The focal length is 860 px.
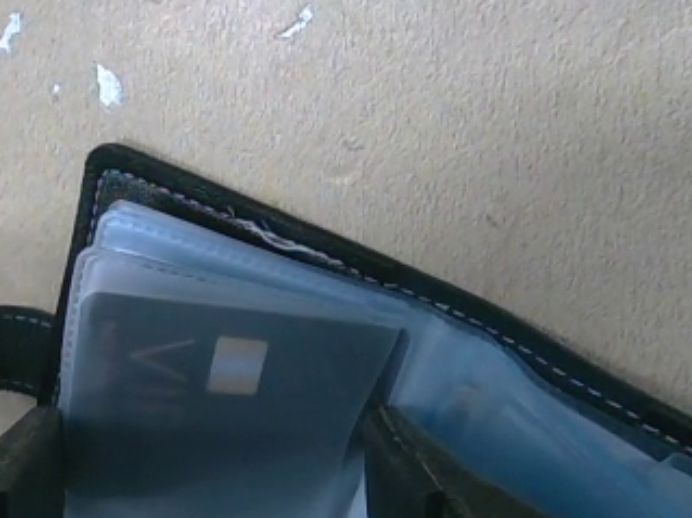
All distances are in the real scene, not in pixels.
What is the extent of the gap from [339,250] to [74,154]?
0.054m

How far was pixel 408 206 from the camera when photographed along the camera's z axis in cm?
14.0

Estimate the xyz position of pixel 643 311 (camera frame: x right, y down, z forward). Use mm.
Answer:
(44, 8, 134)

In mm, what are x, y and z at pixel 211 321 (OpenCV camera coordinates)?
(-22, 10, 139)

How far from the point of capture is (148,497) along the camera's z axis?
0.151 meters

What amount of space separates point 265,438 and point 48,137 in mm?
69

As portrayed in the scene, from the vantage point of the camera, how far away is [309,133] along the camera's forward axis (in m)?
0.141

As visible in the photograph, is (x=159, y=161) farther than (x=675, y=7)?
Yes

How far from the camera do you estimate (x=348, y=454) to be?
15.0 cm

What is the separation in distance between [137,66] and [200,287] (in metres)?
0.040

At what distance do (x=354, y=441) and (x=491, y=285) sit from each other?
3.6 cm

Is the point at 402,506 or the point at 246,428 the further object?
the point at 246,428

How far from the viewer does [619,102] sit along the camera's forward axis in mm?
126

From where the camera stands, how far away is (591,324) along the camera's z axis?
5.42 inches

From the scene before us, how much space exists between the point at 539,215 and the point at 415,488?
0.157 feet

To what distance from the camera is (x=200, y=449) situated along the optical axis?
0.148m

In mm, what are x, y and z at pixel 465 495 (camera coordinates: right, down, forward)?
(14, 28, 103)

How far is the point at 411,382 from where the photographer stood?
14.2 cm

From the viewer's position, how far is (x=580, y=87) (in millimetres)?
127

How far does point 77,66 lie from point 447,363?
0.082m
